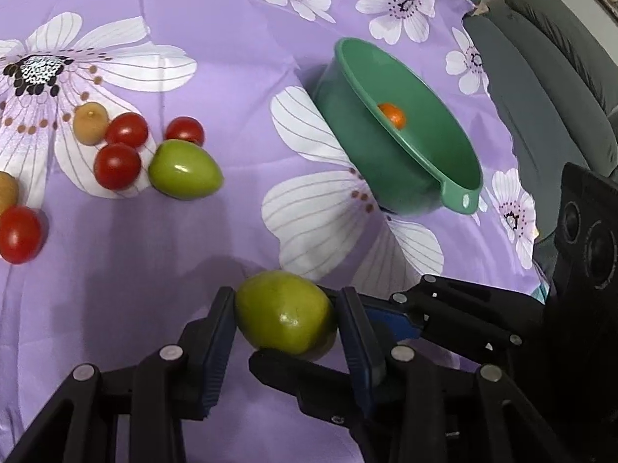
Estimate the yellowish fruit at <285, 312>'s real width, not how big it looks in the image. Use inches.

roughly 1.4 inches

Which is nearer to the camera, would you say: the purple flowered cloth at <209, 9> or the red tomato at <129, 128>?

the red tomato

